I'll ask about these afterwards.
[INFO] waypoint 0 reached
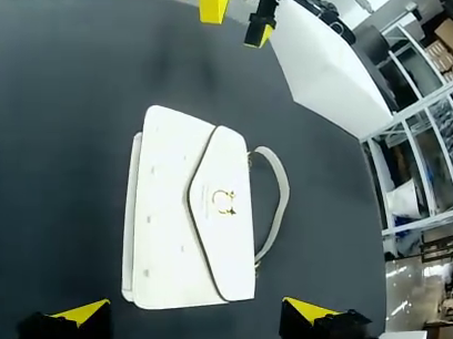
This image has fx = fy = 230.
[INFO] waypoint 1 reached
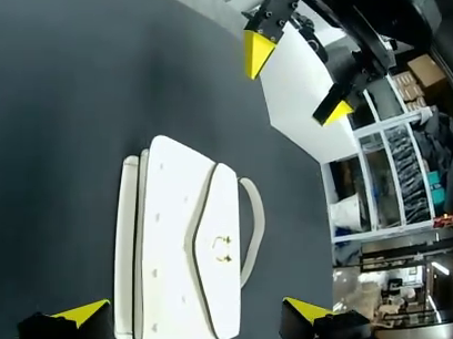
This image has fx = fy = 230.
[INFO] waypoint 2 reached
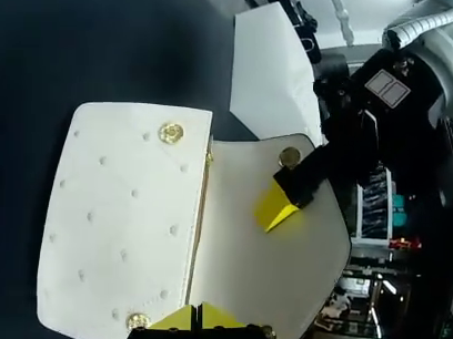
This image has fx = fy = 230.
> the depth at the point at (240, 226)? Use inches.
7.7 inches or so.
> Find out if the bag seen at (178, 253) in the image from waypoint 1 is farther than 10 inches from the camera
No
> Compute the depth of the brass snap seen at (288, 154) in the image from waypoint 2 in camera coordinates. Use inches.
Depth: 7.6 inches.
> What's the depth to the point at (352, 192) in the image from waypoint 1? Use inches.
Somewhere near 106.5 inches.
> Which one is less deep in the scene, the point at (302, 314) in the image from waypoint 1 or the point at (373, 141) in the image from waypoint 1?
The point at (302, 314) in the image from waypoint 1, by the look of it.
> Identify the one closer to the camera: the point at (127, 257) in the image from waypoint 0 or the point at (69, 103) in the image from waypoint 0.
the point at (127, 257) in the image from waypoint 0
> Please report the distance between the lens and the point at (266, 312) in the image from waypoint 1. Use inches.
Looks like 13.2 inches.
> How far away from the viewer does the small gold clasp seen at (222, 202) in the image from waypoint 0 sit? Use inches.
Approximately 9.1 inches.
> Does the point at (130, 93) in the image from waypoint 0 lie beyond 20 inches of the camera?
No
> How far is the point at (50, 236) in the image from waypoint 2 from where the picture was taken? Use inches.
Depth: 5.7 inches.
